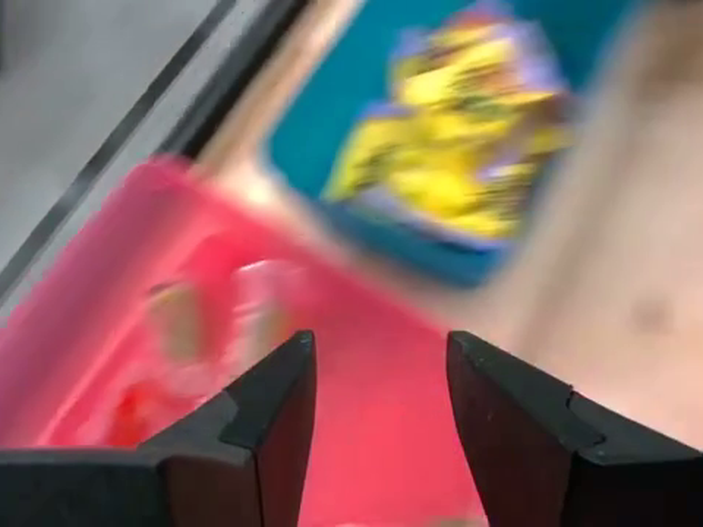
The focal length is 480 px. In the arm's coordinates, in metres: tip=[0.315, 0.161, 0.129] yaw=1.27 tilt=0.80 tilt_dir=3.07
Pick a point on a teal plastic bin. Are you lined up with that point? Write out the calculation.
Teal plastic bin: at (580, 24)
Where the gripper would land if it went straight down: (425, 419)
Offset right in the picture ≈ 0.105 m
Offset up in the picture ≈ 0.206 m
Picture right, in the arm's axes = (cos(yaw), sin(yaw)) = (cos(1.27), sin(1.27)) = (0.296, 0.955)
Picture up, in the arm's axes = (-sin(yaw), cos(yaw)) = (-0.955, 0.296)
Move = offset right × picture right + offset up × picture up = 0.105 × (0.296, 0.955) + 0.206 × (-0.955, 0.296) = (-0.166, 0.161) m
Goal = tip + move = (0.315, 0.161) + (-0.166, 0.161) = (0.149, 0.322) m
Distance to move = √((-0.166)² + 0.161²) = 0.231 m
Lined up (within 0.02 m)? 0.231 ≥ 0.02, so no
